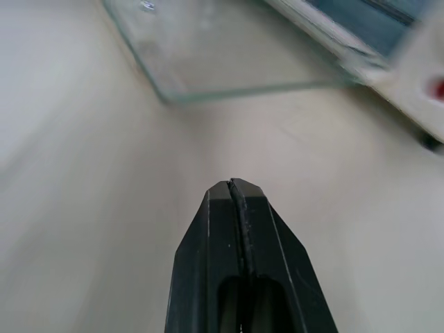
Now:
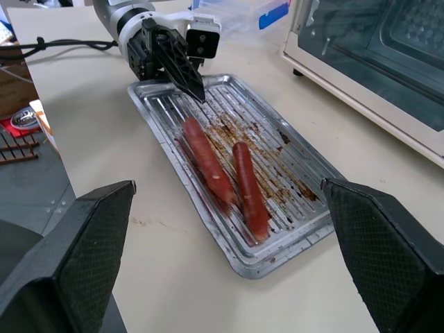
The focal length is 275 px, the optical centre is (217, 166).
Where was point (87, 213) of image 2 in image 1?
on the gripper
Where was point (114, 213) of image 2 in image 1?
on the gripper
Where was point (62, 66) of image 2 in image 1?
out of view
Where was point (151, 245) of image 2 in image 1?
out of view
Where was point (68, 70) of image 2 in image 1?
out of view
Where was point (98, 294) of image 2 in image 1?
on the gripper
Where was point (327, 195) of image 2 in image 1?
on the gripper
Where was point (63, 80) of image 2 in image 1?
out of view
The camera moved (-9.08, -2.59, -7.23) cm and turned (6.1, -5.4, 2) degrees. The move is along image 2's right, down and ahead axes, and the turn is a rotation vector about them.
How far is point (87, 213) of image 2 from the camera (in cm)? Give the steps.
In image 1: it moves with the camera, so can't triangulate
Depth ≈ 6.9 cm
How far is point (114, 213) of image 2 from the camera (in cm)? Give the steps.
In image 1: it moves with the camera, so can't triangulate
Depth ≈ 8.2 cm
